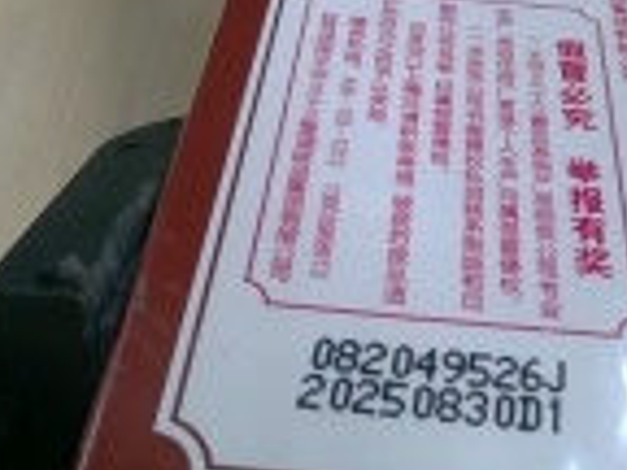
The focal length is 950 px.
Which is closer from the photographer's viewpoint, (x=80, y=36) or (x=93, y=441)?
(x=93, y=441)

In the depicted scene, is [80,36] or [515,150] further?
[80,36]

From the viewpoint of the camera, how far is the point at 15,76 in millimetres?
202

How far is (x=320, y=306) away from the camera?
6.7cm

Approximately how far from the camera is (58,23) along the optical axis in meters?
0.209

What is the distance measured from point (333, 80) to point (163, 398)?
1.23 inches

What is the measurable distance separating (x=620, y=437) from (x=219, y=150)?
0.037 meters

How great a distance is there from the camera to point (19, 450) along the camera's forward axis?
7.1cm

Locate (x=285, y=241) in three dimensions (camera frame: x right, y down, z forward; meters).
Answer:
(-0.002, 0.000, 0.070)

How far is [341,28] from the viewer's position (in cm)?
8.5

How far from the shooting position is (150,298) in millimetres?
68

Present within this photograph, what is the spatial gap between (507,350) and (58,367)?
0.031 m

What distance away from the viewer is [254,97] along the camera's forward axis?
7.9 cm

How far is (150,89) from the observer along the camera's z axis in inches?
7.94

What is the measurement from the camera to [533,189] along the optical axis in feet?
0.240

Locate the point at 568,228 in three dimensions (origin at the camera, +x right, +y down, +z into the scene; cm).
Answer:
(1.9, -0.1, 7.1)

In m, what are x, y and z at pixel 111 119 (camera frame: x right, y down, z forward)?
(-0.041, -0.024, 0.198)

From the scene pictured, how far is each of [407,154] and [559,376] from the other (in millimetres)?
22
